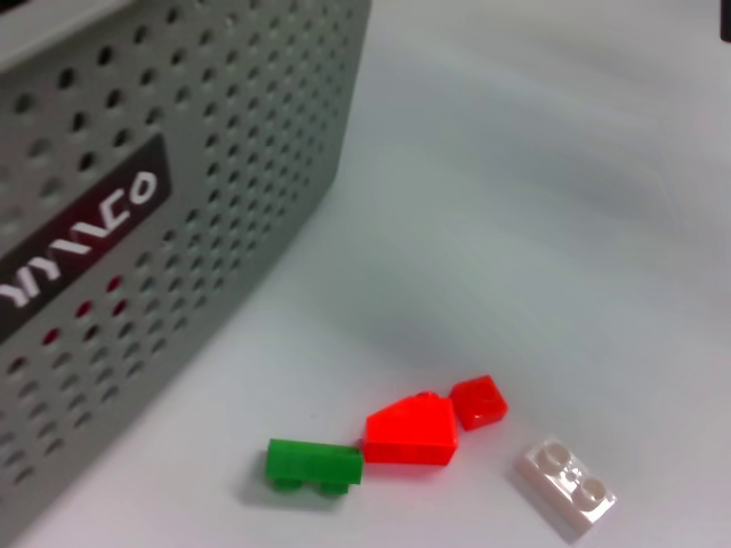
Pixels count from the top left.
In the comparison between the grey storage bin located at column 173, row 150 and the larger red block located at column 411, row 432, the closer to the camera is the grey storage bin.
